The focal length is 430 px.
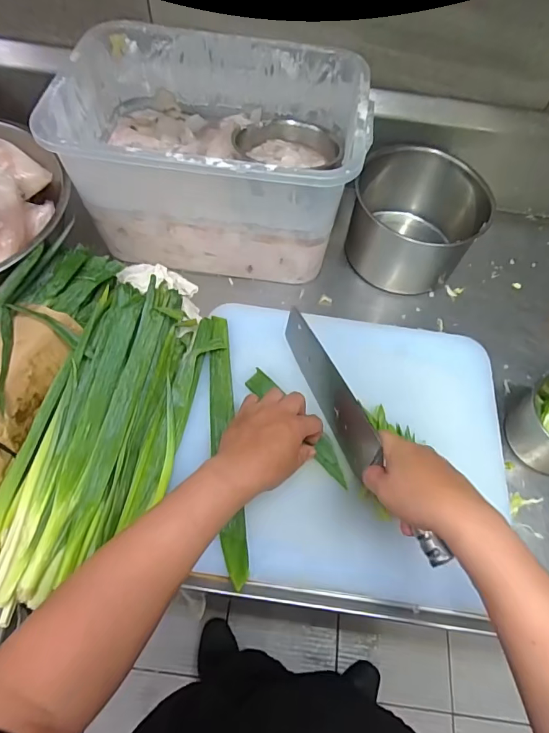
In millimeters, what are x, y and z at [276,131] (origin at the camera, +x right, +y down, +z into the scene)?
(2, -355, 653)

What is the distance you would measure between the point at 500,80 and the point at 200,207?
1.639ft

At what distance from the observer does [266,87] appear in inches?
25.65

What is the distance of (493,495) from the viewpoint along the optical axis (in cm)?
50.2

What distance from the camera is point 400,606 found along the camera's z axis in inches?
18.29

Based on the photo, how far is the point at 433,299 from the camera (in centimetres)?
68.0

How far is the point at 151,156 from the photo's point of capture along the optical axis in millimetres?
478

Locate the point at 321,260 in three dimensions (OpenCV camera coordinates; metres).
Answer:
(0.071, -0.160, 0.656)

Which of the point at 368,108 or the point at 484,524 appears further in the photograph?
the point at 368,108

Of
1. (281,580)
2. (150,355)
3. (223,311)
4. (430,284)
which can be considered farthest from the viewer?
(430,284)

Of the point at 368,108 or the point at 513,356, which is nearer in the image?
the point at 368,108

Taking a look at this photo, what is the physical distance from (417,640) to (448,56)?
50.45 inches

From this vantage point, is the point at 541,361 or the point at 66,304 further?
the point at 541,361

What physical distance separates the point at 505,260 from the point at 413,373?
0.317m

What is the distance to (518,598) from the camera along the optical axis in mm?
311

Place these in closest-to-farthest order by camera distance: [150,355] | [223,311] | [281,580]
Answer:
1. [281,580]
2. [150,355]
3. [223,311]

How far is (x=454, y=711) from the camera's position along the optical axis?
3.541ft

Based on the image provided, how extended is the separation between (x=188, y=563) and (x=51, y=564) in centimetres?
15.8

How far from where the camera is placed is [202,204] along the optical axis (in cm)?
55.0

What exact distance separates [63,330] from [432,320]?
1.687 feet

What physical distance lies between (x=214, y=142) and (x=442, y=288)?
16.70 inches

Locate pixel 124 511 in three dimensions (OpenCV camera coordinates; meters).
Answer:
(-0.159, 0.155, 0.460)

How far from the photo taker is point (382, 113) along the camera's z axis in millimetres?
700
